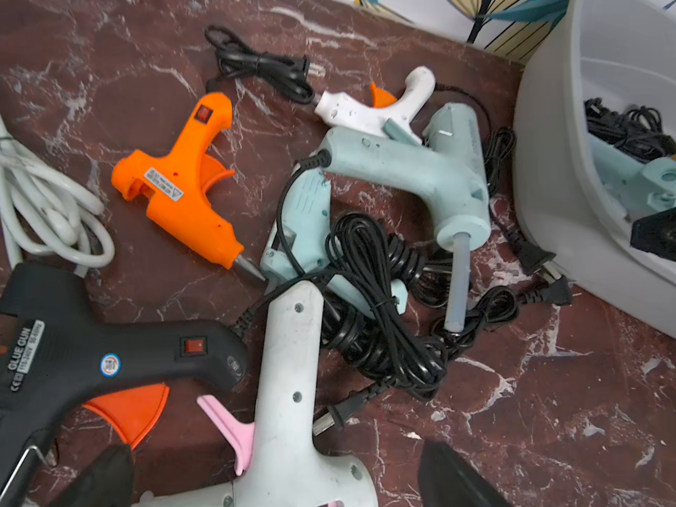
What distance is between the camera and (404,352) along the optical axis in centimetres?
23.4

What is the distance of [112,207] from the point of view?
0.229 m

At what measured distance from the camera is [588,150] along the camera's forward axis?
1.054 ft

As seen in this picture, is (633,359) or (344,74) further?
(633,359)

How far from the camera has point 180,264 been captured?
0.781 ft

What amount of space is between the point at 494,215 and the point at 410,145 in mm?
139

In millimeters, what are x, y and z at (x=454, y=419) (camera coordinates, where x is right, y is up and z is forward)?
(88, -122, 296)

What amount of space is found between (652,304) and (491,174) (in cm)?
17.5

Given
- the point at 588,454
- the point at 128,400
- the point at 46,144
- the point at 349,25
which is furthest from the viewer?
the point at 349,25

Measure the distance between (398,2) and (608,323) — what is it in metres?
0.403

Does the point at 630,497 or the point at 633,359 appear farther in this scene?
the point at 633,359

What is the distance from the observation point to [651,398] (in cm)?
39.6

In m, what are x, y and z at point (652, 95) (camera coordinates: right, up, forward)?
(0.399, 0.191, 0.540)

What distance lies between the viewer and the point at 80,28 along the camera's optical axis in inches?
10.24

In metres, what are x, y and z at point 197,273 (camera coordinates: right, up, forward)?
(-0.102, -0.014, 0.242)

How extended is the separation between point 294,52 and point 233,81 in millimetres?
77

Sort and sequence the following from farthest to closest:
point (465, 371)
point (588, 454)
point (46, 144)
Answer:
point (588, 454) → point (465, 371) → point (46, 144)

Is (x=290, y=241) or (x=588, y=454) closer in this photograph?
(x=290, y=241)

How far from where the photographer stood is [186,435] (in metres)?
0.208

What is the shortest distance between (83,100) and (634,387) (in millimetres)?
548

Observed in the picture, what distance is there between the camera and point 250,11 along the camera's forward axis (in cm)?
34.2

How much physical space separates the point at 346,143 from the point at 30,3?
0.279 meters

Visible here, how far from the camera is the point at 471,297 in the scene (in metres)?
0.342
